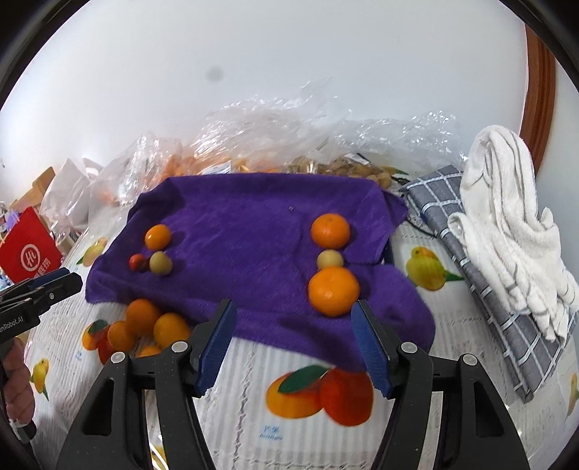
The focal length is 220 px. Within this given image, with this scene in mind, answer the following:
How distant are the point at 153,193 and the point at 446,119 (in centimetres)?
44.3

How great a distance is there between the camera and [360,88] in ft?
0.957

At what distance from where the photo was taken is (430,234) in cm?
25.0

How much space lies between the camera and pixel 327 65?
0.271m

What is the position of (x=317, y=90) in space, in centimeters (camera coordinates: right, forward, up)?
(3.2, 25.2, 21.7)

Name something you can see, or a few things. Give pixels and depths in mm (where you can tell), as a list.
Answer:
- purple towel (253, 216): 283 mm
- yellow-green fruit (160, 262): 211 mm
- red box (28, 249)
- small pale fruit (330, 260): 204 mm
- bigger orange (333, 290): 169 mm
- small red fruit (138, 262): 219 mm

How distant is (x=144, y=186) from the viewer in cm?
31.3

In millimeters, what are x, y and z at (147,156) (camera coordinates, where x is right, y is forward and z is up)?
(-266, 316, 163)

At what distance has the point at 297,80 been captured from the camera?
0.973ft

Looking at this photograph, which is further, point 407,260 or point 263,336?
point 407,260

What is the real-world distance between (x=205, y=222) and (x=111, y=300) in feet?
0.545

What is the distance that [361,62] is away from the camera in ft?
0.845

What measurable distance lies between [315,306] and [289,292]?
0.035 m

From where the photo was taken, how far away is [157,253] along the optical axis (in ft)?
0.704

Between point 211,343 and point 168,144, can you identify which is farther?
point 168,144

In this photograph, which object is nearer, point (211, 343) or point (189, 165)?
point (211, 343)

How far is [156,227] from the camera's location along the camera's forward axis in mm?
241

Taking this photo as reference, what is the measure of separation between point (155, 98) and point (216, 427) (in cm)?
54.0
